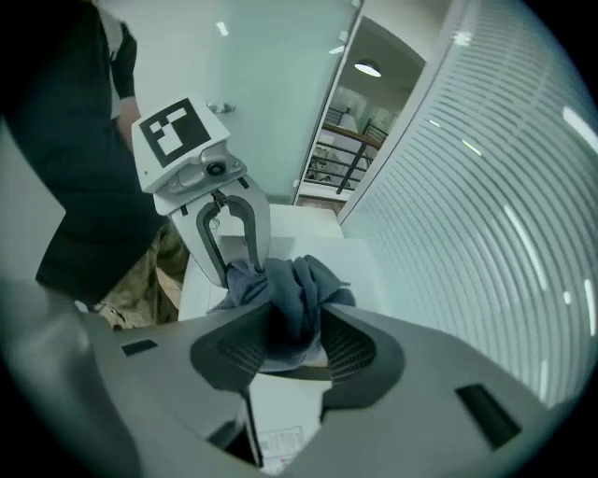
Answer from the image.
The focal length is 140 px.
Prompt: camera to the point at x=247, y=132 distance pls
[A] 11.1 in
[B] 65.4 in
[C] 20.1 in
[D] 36.2 in
Response: [D]

Prompt: camera to the point at x=234, y=174 distance pls
[A] 5.3 in
[B] 10.2 in
[C] 1.4 in
[D] 2.7 in
Response: [A]

Prompt: camera to the point at x=280, y=183 distance pls
[A] 55.6 in
[B] 35.1 in
[C] 22.2 in
Response: [A]

Prompt: camera to the point at x=267, y=232 distance pls
[A] 19.6 in
[B] 6.1 in
[C] 10.9 in
Response: [B]

